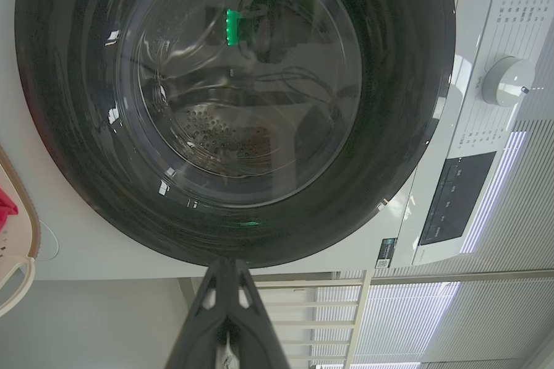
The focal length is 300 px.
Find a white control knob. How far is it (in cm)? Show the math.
Position in the image: (512, 73)
Opposite edges: (502, 106), (514, 57)
Size in pixels = √((514 - 502)² + (106 - 57)²) = 50 px
Physical size ≈ 5.7 cm
Depth = focal length · physical size / size in pixels = 300 · 5.7 / 50 = 34.2 cm
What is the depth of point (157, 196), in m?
0.428
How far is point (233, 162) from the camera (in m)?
0.448
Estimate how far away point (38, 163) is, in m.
0.427
